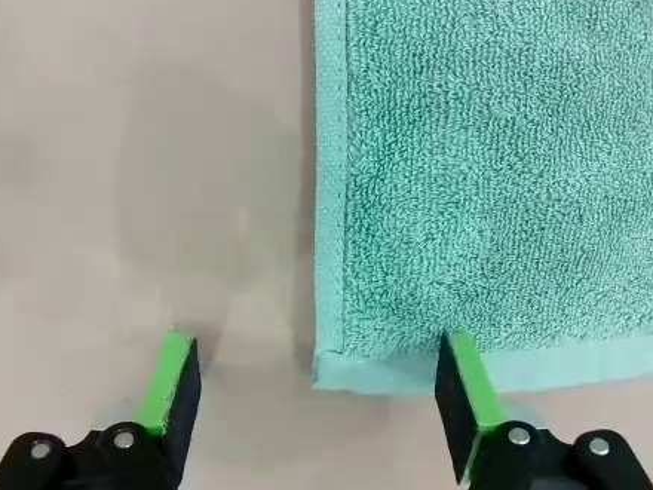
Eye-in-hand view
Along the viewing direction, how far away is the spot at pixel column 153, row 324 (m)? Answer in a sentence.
The camera is separated from the spot at pixel column 153, row 324 by 0.146 m.
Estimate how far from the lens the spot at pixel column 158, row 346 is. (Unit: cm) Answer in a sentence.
The camera sees the spot at pixel column 158, row 346 at a depth of 14.9 cm.
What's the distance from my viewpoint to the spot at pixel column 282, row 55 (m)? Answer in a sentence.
The estimated depth of the spot at pixel column 282, row 55 from the camera is 0.120 m.
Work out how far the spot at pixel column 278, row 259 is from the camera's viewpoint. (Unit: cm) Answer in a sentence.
Measured from the camera, the spot at pixel column 278, row 259 is 14.1 cm away.
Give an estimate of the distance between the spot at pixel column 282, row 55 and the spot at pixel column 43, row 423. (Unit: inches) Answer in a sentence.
Measured point to point, the spot at pixel column 282, row 55 and the spot at pixel column 43, row 423 are 5.6 in apart.
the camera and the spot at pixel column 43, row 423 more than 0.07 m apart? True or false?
true
